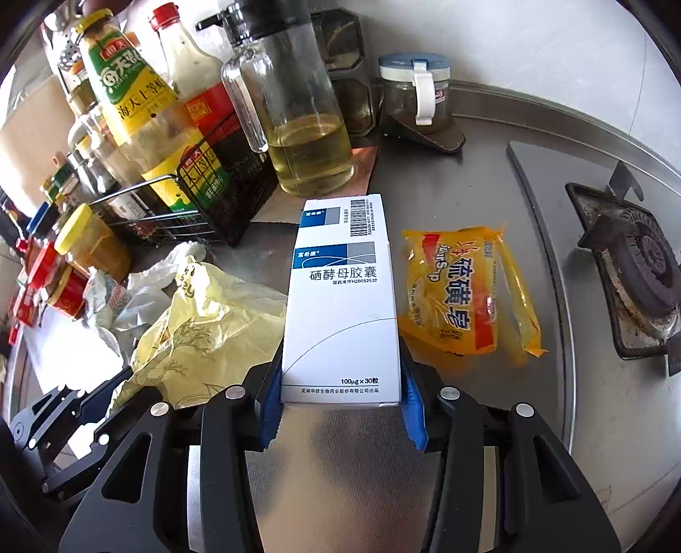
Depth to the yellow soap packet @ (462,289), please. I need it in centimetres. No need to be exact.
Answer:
As far as I can tell, the yellow soap packet @ (462,289) is 13 centimetres from the camera.
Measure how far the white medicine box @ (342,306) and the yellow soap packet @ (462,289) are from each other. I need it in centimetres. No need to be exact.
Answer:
The estimated distance from the yellow soap packet @ (462,289) to the white medicine box @ (342,306) is 7 centimetres.
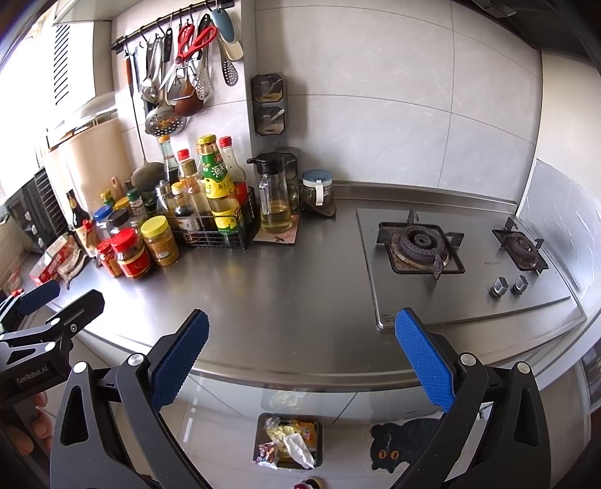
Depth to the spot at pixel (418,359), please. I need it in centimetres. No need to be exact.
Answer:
As far as I can tell, the spot at pixel (418,359) is 8 centimetres from the camera.
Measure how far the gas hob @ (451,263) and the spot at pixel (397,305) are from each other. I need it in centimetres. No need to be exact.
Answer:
The estimated distance from the spot at pixel (397,305) to the gas hob @ (451,263) is 21 centimetres.
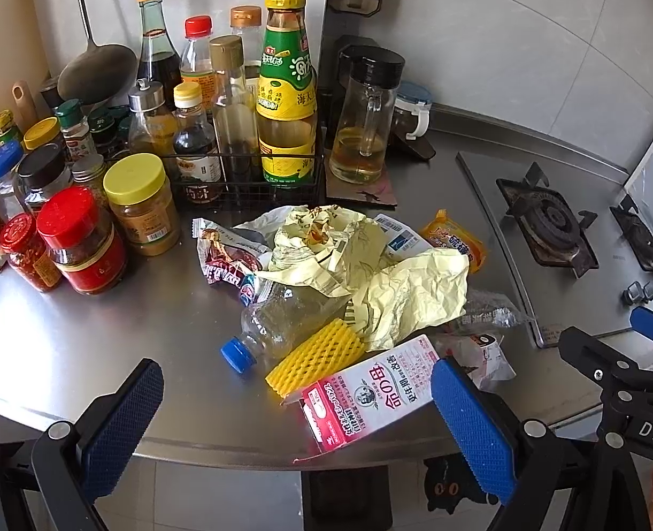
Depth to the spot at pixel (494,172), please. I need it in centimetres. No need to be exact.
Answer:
As far as I can tell, the spot at pixel (494,172) is 56 centimetres from the camera.
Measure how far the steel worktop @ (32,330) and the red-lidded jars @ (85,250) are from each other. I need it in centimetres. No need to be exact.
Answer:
The estimated distance from the red-lidded jars @ (85,250) to the steel worktop @ (32,330) is 15 centimetres.
